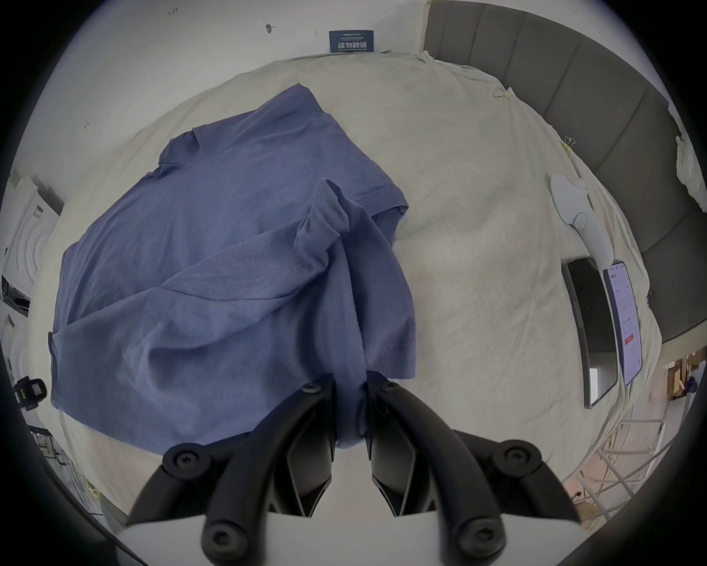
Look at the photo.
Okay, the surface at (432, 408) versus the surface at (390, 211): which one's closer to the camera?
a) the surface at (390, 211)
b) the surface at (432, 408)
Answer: b
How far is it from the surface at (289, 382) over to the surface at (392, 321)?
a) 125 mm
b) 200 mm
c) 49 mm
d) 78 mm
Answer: d
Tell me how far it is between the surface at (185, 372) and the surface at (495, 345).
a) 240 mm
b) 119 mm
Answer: a
